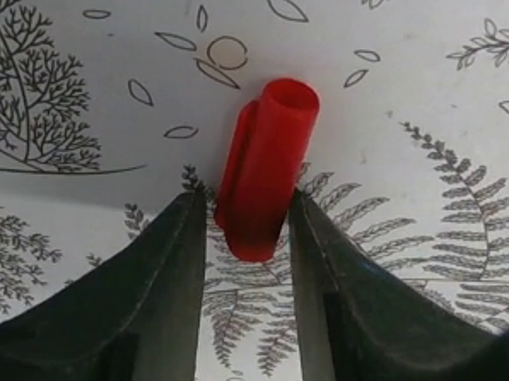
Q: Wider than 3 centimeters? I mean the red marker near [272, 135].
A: no
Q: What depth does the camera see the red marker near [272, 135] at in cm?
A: Estimated at 13 centimeters.
